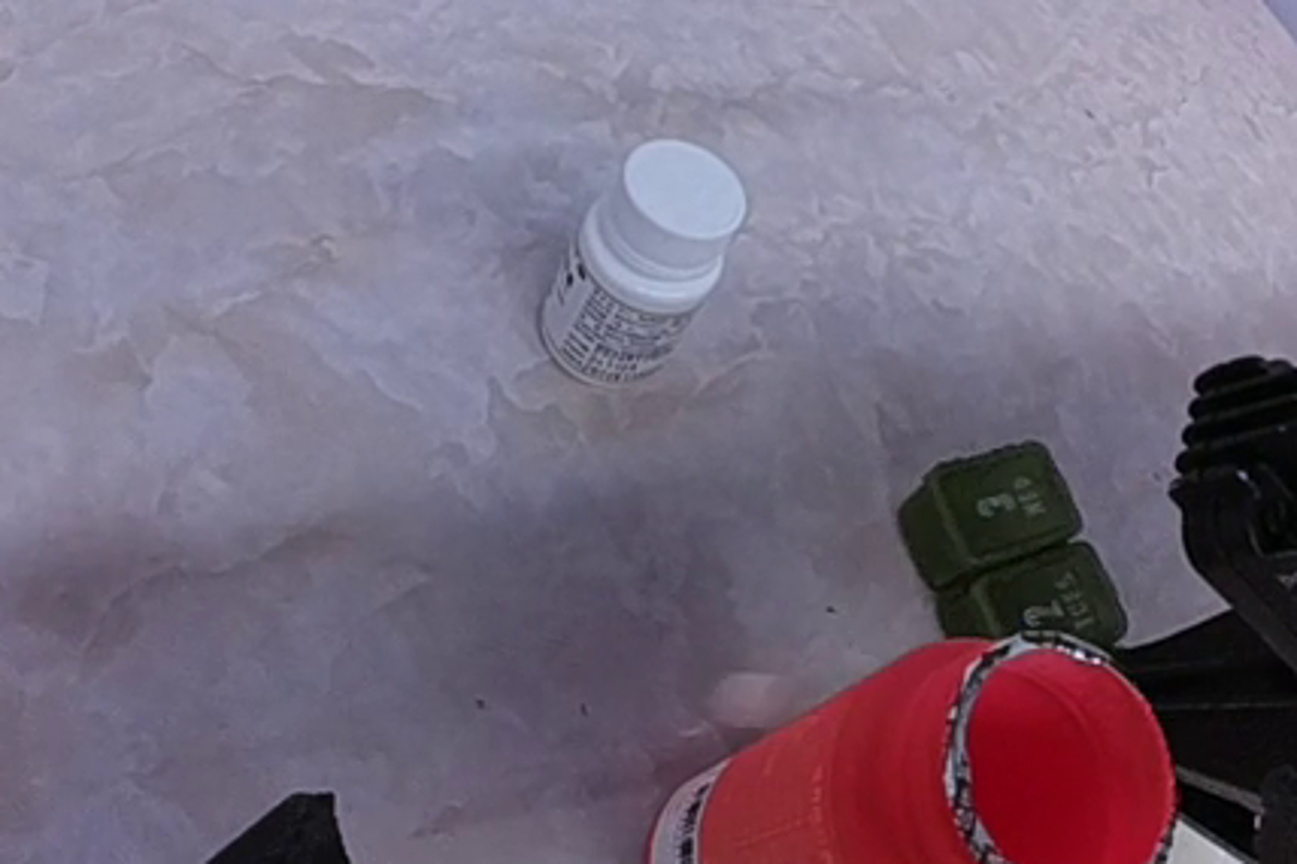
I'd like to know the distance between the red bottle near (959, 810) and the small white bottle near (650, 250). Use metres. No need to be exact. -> 0.14 m
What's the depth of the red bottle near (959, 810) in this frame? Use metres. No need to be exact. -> 0.13 m
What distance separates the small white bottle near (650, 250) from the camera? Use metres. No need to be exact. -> 0.23 m
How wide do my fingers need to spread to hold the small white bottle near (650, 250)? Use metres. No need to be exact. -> 0.03 m
